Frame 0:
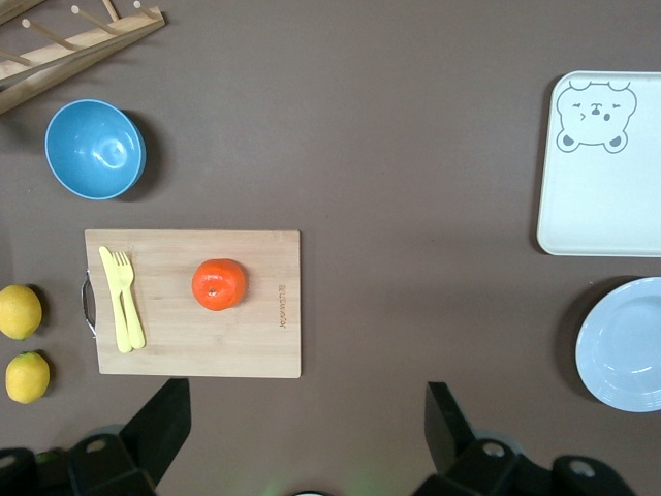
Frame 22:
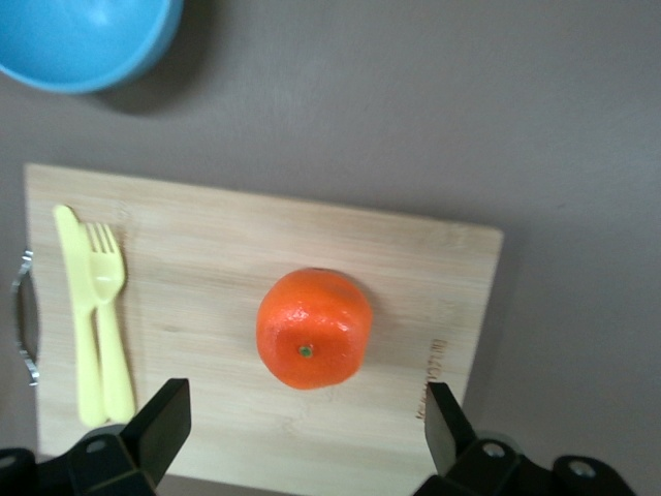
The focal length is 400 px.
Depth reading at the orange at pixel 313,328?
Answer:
About 23.2cm
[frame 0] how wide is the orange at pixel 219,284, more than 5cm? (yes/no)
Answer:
Yes
